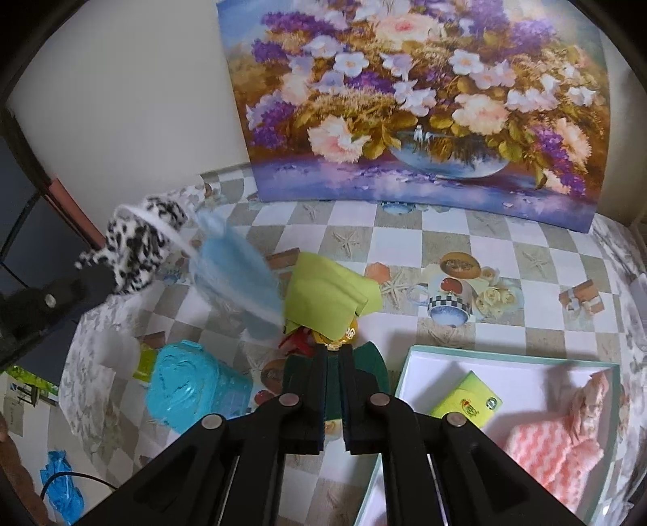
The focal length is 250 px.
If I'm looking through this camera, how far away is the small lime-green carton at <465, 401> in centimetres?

Maybe 17.7 cm.

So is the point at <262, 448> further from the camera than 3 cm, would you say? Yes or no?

yes

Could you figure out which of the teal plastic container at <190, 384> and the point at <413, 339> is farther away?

The point at <413, 339> is further away.

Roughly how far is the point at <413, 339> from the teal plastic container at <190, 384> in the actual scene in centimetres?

I'd say 21.9 cm.

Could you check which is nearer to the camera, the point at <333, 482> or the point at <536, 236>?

The point at <333, 482>, it seems.

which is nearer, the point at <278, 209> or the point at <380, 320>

the point at <380, 320>

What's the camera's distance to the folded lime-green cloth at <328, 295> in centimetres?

It's 25.2 cm away.

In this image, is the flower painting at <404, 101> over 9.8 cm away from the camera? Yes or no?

yes

